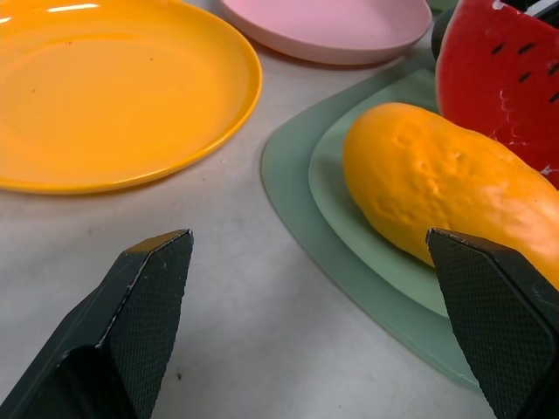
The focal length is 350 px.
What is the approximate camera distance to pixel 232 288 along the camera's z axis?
156mm

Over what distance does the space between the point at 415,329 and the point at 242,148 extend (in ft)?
0.442

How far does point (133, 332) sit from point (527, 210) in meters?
0.137

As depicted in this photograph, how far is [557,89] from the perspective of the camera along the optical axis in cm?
18.2

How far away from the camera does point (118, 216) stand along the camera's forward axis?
6.72 inches

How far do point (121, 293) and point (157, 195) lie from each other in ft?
0.403

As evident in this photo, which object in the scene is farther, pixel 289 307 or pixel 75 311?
pixel 289 307

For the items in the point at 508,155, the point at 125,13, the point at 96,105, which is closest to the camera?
the point at 508,155

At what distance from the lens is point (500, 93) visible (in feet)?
0.654

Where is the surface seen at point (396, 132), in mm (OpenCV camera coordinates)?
(51, -34, 149)

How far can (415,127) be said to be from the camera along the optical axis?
0.147 m

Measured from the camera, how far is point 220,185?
19.0cm

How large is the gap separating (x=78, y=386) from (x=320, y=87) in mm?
240

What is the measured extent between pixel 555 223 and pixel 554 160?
0.287 feet

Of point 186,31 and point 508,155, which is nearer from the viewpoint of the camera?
point 508,155

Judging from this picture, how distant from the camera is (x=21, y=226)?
0.161 meters

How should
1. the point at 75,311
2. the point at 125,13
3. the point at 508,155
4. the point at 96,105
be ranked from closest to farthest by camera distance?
the point at 75,311, the point at 508,155, the point at 96,105, the point at 125,13

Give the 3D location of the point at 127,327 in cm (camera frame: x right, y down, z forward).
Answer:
(-2.8, 2.2, 6.3)

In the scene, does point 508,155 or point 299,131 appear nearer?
point 508,155

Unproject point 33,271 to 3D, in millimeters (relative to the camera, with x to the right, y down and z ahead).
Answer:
(-107, 27, 149)

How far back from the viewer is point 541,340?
59 mm

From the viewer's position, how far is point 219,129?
202 mm

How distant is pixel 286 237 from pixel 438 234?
0.289 ft
